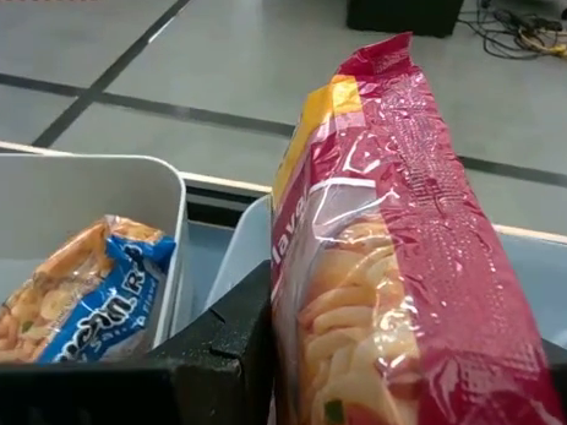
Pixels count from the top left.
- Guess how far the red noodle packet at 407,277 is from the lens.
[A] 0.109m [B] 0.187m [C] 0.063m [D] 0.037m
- [C]
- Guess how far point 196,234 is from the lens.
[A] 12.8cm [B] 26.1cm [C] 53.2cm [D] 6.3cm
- [B]
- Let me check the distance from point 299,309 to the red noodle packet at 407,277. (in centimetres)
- 2.0cm
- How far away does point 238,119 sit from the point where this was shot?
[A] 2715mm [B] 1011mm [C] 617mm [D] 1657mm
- [D]
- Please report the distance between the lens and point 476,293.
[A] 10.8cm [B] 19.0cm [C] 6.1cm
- [C]
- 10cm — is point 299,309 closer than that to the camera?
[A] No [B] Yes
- [B]
